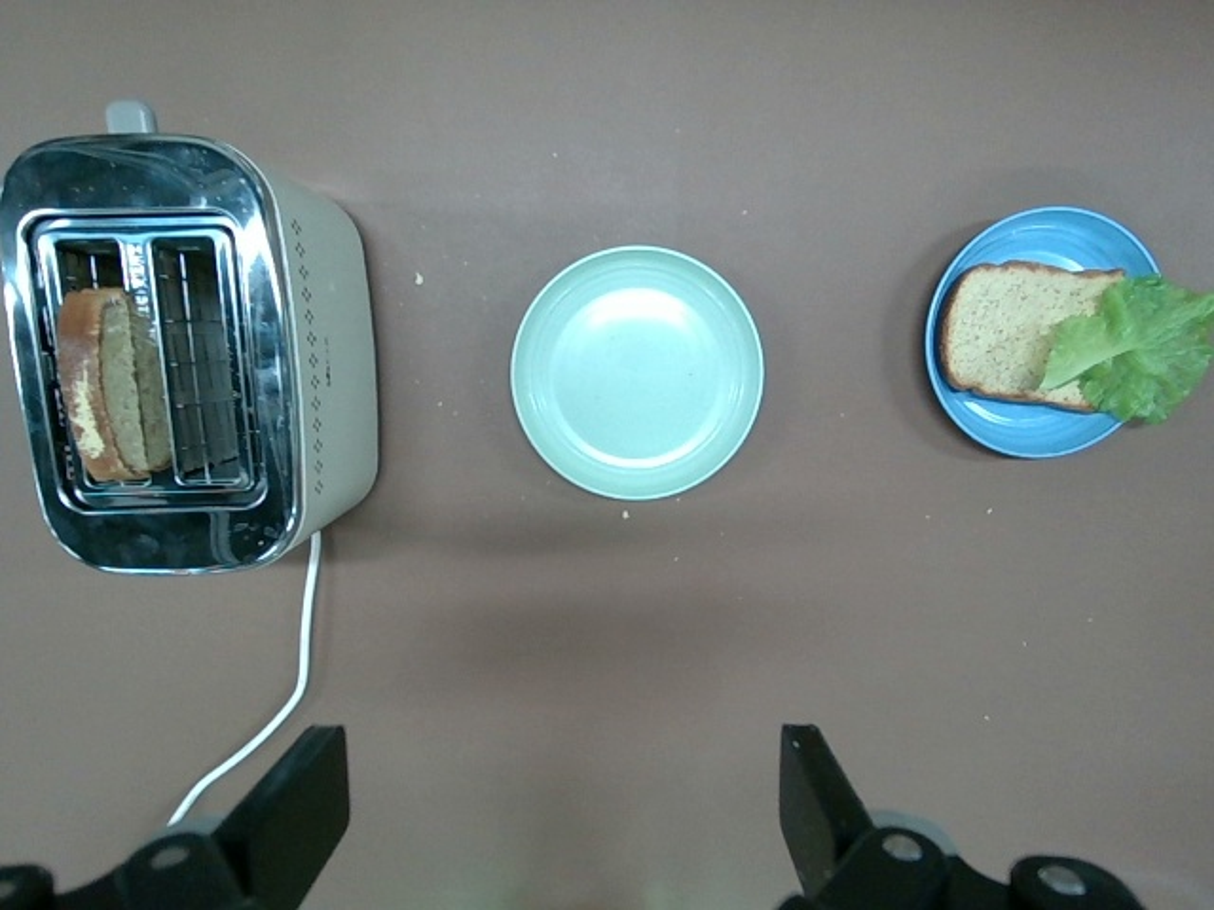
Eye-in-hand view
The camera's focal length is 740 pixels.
Moving the toaster which way, left or right, would make it more off-centre in the picture? Return JSON. Answer: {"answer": "left"}
Suppose the toaster gets nudged to the right in the picture; would it end up more centred? Return JSON. Answer: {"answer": "yes"}
